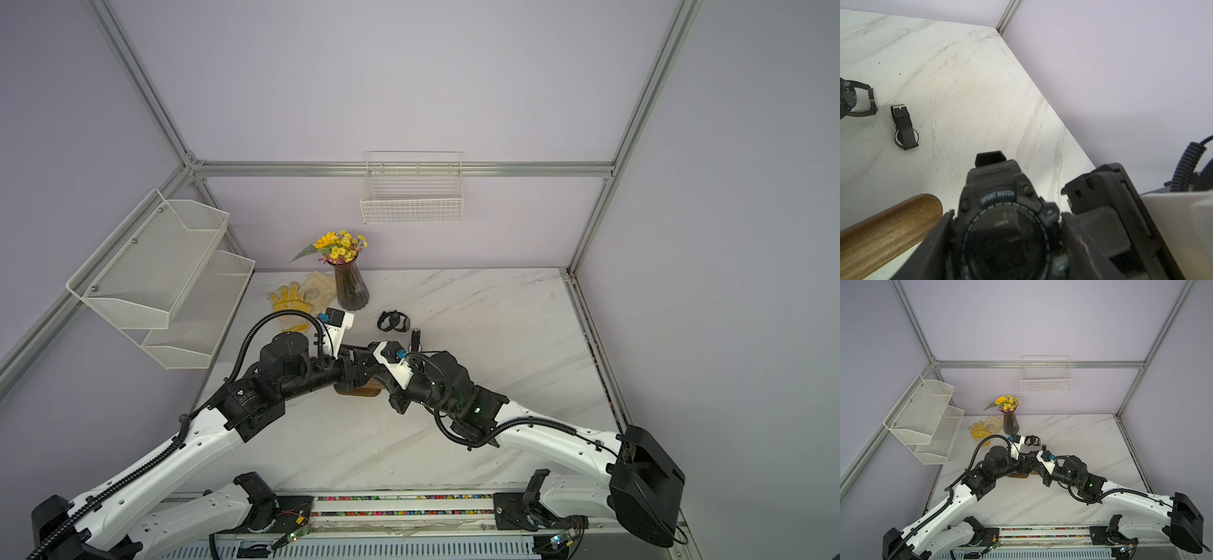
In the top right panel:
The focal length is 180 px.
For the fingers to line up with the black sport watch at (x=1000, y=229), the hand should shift 4 millimetres to the left.
